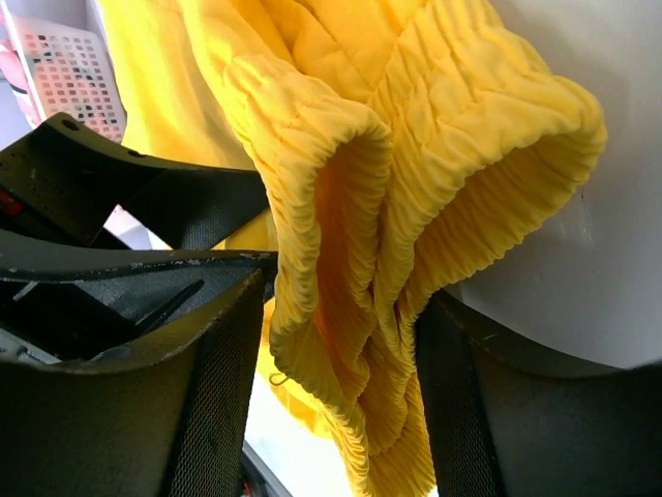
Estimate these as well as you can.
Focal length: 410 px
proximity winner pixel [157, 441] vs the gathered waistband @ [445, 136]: Pixel [157, 441]
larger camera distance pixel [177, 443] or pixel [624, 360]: Pixel [624, 360]
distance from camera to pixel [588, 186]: 97 millimetres
